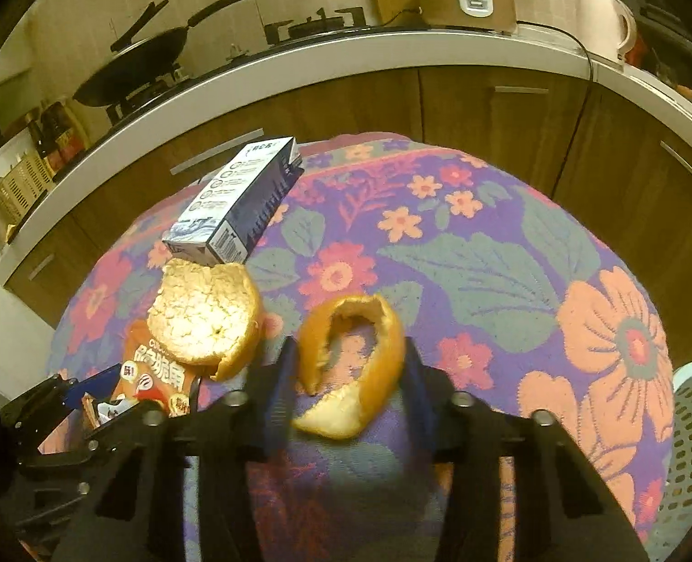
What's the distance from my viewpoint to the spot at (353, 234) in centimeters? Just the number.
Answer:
18.3
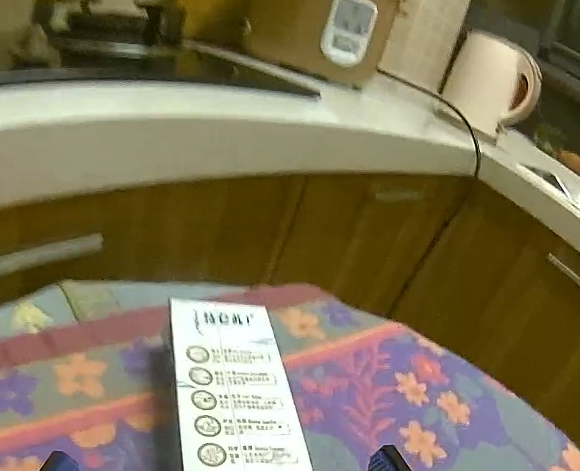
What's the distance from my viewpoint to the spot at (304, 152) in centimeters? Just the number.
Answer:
40.9
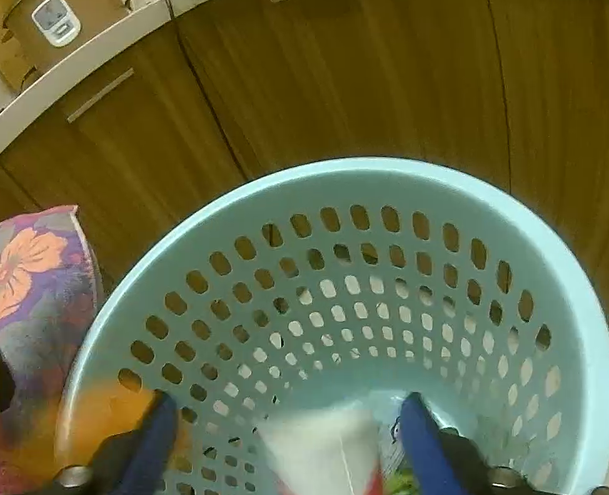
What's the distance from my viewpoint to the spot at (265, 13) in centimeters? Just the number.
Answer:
54.4
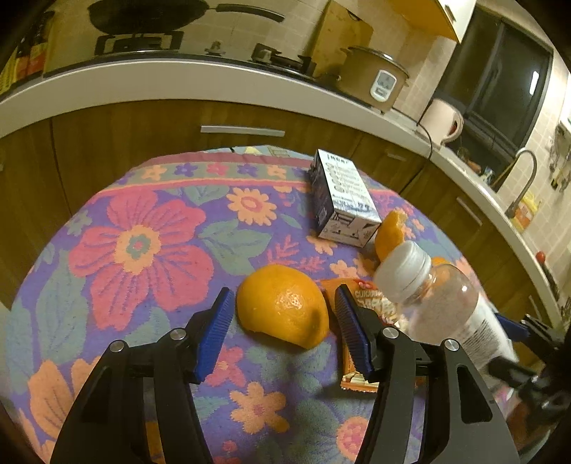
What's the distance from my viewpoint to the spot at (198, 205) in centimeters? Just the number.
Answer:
19.2
